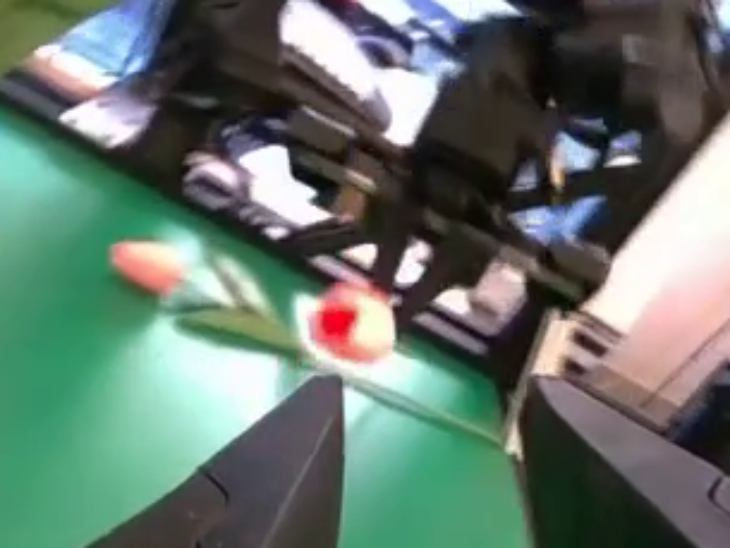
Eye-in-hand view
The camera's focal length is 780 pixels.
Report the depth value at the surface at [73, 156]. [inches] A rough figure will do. About 25 in
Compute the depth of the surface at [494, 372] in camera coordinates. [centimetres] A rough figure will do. About 74 cm
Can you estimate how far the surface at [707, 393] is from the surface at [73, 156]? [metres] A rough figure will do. About 0.66 m
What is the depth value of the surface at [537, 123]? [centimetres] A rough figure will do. About 38 cm
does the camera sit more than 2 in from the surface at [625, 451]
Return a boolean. True
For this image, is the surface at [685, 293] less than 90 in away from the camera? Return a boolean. False
